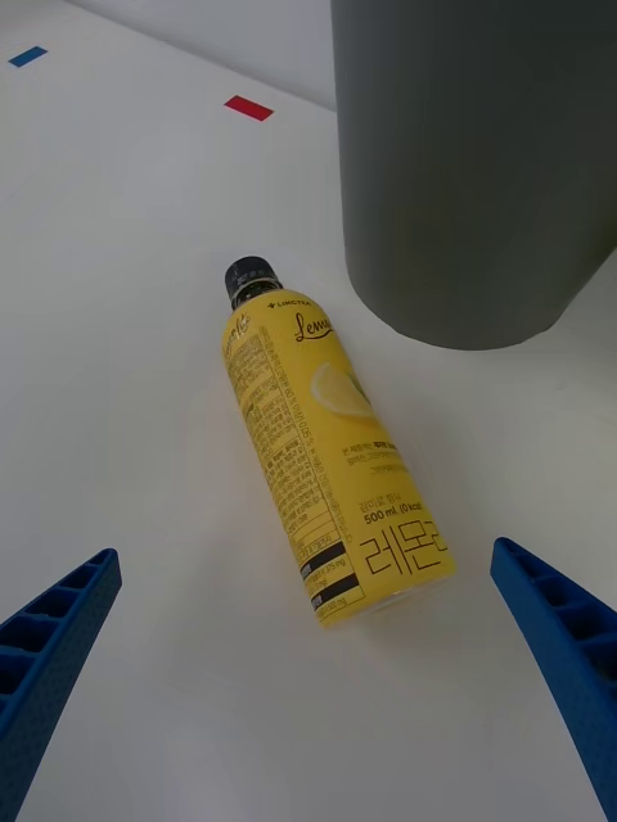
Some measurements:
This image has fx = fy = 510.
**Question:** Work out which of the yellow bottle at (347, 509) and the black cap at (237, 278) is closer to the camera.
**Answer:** the yellow bottle

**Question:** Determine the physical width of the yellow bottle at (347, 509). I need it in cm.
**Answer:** 5.6 cm

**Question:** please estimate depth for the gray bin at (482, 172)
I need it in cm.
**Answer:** 20.3 cm

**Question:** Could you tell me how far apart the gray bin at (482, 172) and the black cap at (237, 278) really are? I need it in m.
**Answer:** 0.142 m

